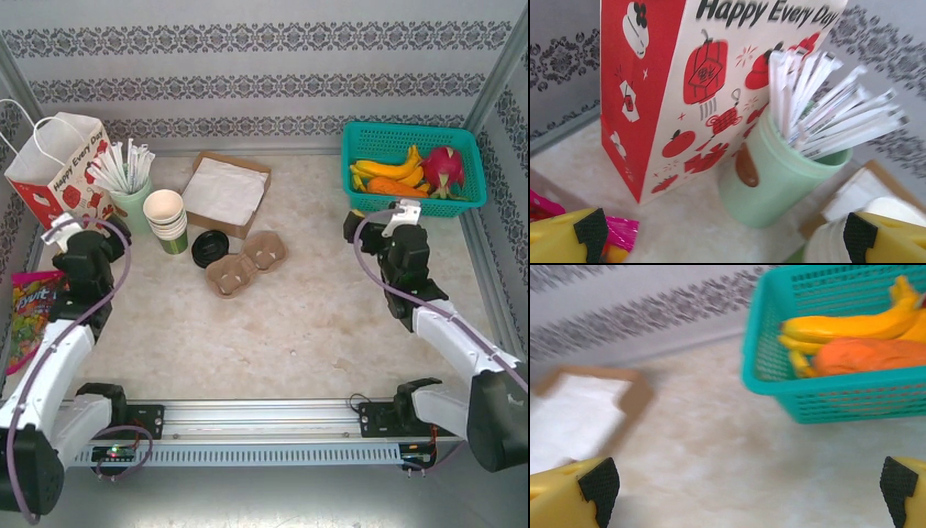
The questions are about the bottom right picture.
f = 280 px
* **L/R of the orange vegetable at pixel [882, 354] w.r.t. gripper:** right
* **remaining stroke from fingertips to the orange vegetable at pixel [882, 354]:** 17 cm
